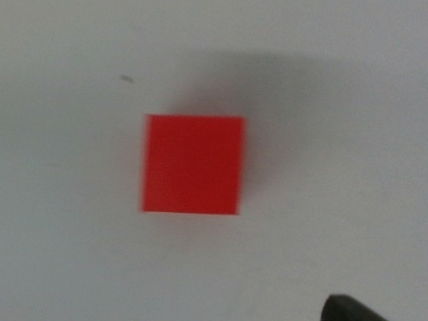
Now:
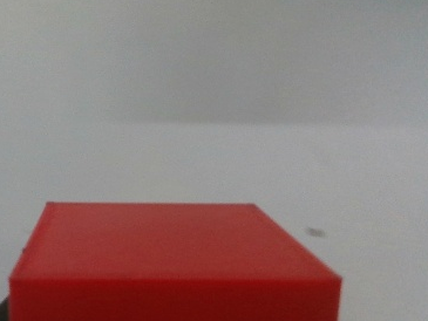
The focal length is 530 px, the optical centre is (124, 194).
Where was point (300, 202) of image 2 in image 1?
[119, 51]
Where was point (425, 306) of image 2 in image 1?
hidden
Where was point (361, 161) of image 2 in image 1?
[160, 27]
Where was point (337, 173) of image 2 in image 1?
[143, 35]
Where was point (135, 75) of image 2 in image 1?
out of view
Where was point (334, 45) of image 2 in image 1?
out of view
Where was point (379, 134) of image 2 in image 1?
[172, 10]
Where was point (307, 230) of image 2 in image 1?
[122, 71]
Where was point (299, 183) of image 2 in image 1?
[119, 39]
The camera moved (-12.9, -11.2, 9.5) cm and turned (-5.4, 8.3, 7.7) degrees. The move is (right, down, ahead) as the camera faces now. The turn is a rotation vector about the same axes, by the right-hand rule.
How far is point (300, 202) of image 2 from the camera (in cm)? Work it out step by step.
Match in image 1: (119, 51)
Lens distortion: small
With the camera's turn undone = (119, 51) rotated by (5.4, -8.3, -7.7) degrees = (17, 1)
Disparity in x = 17 - 300 = -283 px
Pixels from centre = 17 - 124 = -107 px
Depth = (focal length · move right - pixels from centre · move ahead) / disparity = (530 · (-12.9) - (-107) · 9.5) / (-283) = (-6837 - (-1016.5)) / (-283) = -5820.5 / (-283) = 20.6 cm
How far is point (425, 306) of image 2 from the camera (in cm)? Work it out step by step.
Match in image 1: hidden, so can't triangulate
Estimated depth ≈ 21.6 cm
